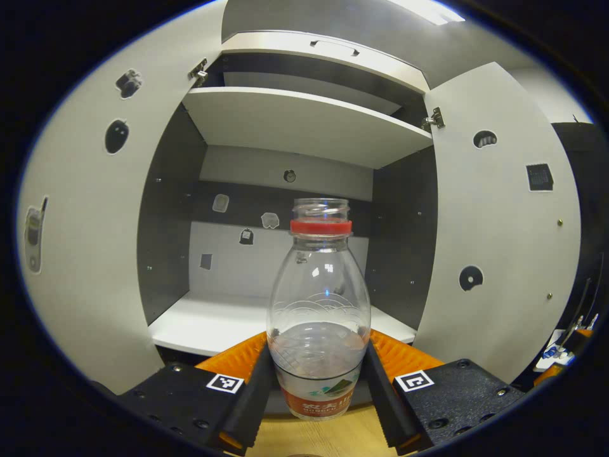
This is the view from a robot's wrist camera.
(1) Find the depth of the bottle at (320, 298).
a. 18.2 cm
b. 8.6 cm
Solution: b.
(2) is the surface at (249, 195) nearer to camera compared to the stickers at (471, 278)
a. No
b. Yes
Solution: a.
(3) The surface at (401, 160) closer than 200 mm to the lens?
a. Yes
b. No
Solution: b.
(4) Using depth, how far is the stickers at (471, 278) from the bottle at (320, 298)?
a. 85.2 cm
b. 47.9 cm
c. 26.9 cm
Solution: c.
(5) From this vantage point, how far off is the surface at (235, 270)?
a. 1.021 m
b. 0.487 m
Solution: b.
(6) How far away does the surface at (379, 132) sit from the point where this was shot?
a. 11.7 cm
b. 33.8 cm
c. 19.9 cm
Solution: b.
